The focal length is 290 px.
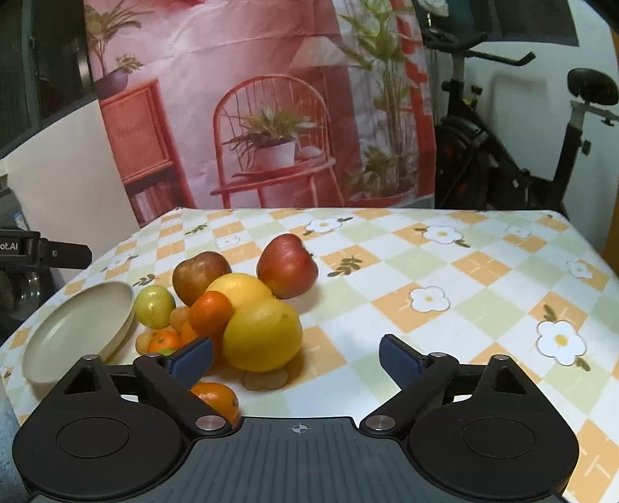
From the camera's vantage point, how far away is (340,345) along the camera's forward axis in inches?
9.19

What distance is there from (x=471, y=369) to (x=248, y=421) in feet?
0.24

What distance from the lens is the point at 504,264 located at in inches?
10.70

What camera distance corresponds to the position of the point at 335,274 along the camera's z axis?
32.5cm

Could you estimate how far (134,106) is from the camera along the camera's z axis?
692 millimetres

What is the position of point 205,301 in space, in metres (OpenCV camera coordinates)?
(-0.069, 0.024, 0.212)

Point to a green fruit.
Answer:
(155, 306)

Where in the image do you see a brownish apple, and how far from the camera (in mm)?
[197,277], 279 mm

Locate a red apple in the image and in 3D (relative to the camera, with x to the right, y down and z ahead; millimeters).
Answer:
[288,267], at (-7, -2, 268)

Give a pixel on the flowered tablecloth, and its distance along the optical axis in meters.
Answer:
(445, 310), 0.238 meters

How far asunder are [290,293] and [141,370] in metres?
0.21

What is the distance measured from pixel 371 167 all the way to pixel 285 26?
63.7 cm

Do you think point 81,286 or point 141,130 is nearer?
point 81,286

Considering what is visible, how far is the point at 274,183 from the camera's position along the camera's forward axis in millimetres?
981

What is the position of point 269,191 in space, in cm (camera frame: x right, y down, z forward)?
(-9.2, -27.6, 99.0)

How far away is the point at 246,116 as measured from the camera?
841mm

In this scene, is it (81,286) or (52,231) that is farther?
(52,231)

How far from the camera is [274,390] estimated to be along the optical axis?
20.7 cm

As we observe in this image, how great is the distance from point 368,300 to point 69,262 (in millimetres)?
263

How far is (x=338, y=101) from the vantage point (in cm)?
90.7

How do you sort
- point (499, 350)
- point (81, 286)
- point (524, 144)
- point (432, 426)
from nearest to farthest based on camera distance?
point (432, 426)
point (499, 350)
point (81, 286)
point (524, 144)
